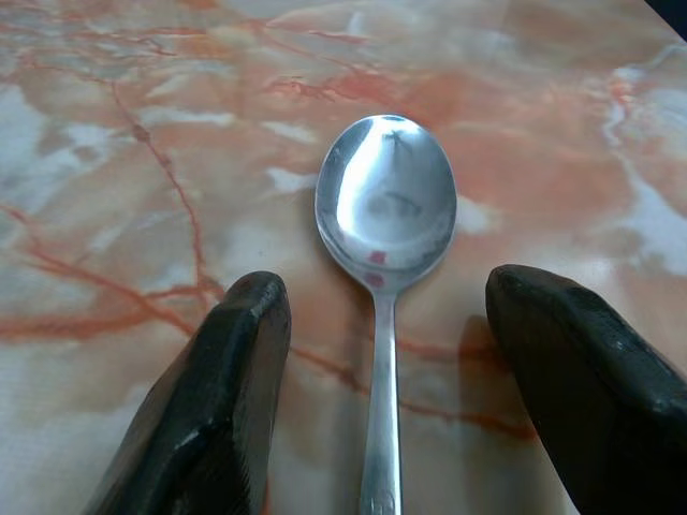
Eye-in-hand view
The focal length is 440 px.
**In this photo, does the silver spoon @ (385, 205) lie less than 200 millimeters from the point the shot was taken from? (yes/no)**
Yes.

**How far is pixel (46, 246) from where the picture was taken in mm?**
About 124 millimeters.

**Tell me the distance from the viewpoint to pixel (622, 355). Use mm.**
About 61 millimeters.

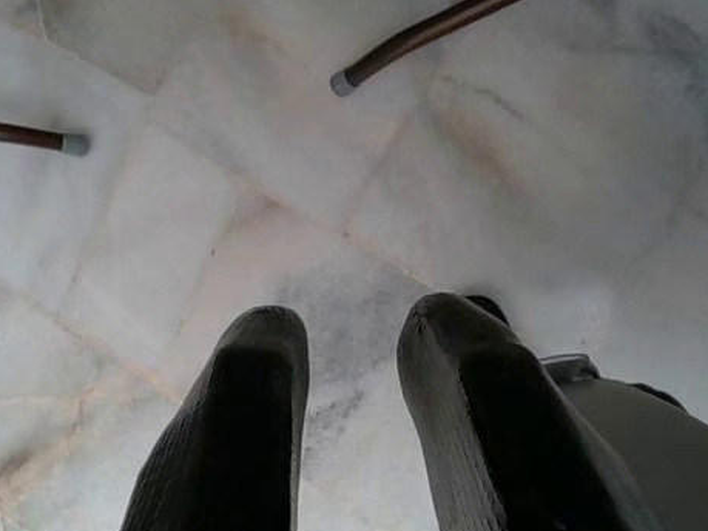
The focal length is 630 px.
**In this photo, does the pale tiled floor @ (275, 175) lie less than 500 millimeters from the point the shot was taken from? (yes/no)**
No.

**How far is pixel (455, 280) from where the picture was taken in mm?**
About 678 millimeters.

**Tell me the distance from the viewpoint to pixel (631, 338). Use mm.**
About 656 millimeters.

